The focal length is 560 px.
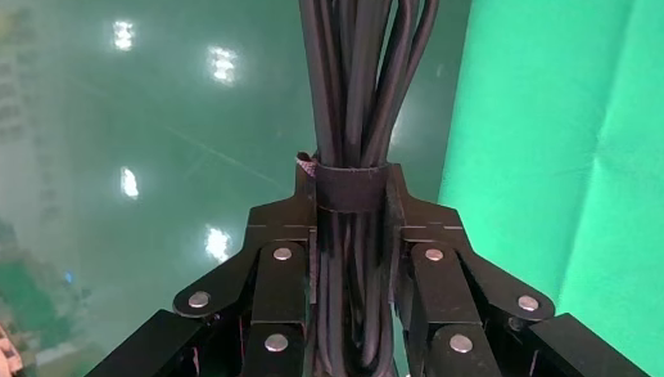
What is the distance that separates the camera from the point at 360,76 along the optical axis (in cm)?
14.2

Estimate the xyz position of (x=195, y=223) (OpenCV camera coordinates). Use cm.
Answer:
(-18.8, 4.8, 76.9)

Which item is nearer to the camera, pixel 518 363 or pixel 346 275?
pixel 518 363

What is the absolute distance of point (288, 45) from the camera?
55.6 cm

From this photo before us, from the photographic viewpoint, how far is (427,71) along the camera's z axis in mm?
461

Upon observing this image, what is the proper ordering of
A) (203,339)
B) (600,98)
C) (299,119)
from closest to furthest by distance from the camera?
(203,339) < (600,98) < (299,119)

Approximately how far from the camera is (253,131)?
62.6cm

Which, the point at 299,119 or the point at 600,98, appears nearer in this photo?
the point at 600,98

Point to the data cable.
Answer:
[358, 37]

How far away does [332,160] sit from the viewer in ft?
0.494

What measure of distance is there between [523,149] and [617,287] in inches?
4.63

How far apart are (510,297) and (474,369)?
0.025 meters

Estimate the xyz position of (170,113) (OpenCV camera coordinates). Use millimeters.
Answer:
(-217, -100, 741)

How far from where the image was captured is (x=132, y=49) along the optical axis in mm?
765

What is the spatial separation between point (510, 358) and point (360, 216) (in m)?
0.056

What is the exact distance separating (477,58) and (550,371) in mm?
362

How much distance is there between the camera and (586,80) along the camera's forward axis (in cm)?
37.9

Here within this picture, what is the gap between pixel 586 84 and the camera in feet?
1.245
